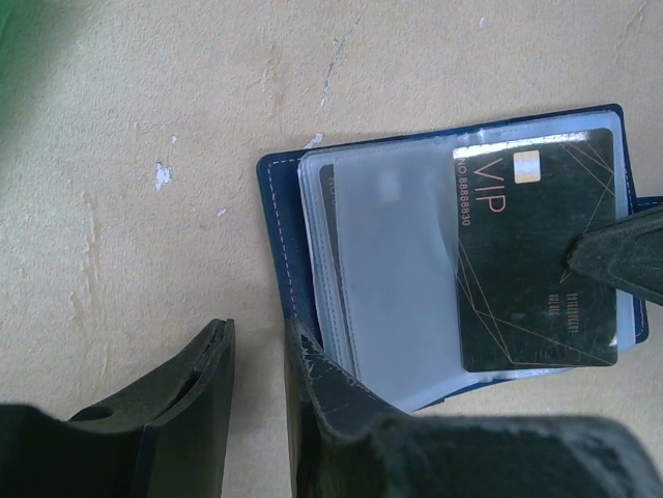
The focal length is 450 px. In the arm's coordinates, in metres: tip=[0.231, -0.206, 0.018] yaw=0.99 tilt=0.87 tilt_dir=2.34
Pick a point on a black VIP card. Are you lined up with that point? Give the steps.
Black VIP card: at (535, 184)
Going straight down, the gripper lands at: (253, 325)
Offset right in the picture: about 0.099 m
Offset up in the picture: about 0.051 m
Picture right, in the arm's axes = (cos(yaw), sin(yaw)) = (cos(0.99), sin(0.99)) = (0.549, 0.836)
Picture up, in the arm's axes = (-sin(yaw), cos(yaw)) = (-0.836, 0.549)
Move = offset right * picture right + offset up * picture up = 0.099 * (0.549, 0.836) + 0.051 * (-0.836, 0.549) = (0.012, 0.111) m
Goal = tip + move = (0.231, -0.206) + (0.012, 0.111) = (0.243, -0.095) m
Length of the move = sqrt(0.012^2 + 0.111^2) = 0.112 m
Lined up (within 0.02 m)? 0.112 >= 0.02, so no
